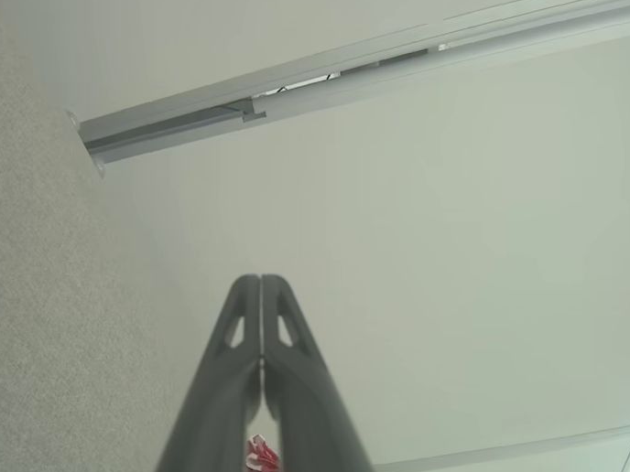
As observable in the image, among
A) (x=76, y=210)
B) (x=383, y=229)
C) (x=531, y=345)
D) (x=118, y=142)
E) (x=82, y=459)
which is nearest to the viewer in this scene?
(x=82, y=459)

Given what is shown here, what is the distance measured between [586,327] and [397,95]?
65.6 cm

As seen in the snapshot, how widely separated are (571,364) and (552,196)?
456mm

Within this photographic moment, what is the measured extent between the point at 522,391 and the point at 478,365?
0.514ft

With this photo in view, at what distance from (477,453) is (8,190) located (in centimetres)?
126.6

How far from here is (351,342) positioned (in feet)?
3.051

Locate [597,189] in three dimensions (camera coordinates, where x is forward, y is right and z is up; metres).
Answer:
(0.786, 0.466, 0.075)

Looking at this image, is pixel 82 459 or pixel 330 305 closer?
pixel 82 459

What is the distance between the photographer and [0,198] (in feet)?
0.741

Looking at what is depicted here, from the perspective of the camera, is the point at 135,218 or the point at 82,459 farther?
the point at 135,218

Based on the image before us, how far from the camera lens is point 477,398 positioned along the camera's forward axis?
1.062 meters

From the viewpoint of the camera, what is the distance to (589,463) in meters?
1.250

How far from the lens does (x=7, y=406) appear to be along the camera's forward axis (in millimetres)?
193

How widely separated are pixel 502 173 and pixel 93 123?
0.635 meters

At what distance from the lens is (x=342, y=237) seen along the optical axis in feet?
2.584

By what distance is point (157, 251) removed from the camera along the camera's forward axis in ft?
2.505

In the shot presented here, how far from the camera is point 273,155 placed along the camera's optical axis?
696 mm

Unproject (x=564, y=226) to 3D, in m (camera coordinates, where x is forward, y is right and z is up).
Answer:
(0.821, 0.432, 0.015)

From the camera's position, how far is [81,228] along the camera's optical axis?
1.036 feet

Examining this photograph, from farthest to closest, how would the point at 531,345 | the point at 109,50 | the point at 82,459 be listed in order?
the point at 531,345, the point at 109,50, the point at 82,459

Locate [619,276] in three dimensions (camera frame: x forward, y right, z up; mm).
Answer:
(895, 576, -79)

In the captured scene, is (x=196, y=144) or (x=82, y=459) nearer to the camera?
(x=82, y=459)

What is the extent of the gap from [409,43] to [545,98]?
22.7 centimetres
